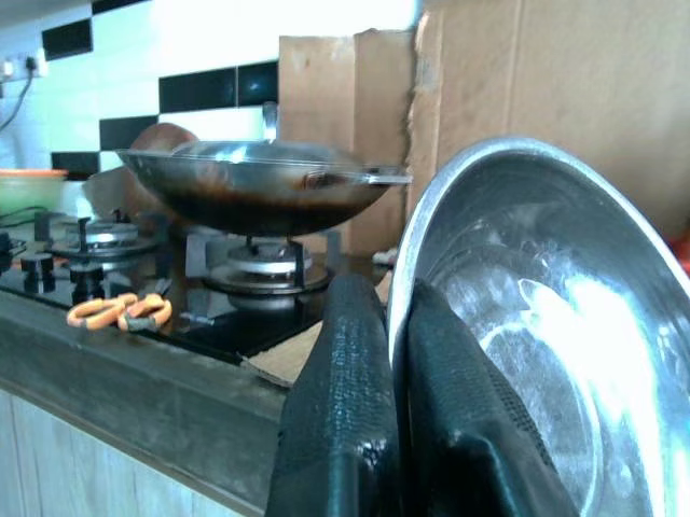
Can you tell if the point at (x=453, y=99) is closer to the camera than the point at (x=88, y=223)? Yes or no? Yes
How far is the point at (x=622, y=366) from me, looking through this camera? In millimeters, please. 166
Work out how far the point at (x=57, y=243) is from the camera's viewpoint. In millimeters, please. 766
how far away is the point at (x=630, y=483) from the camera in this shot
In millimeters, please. 151
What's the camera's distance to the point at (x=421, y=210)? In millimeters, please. 94
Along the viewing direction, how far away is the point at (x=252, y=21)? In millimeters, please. 902
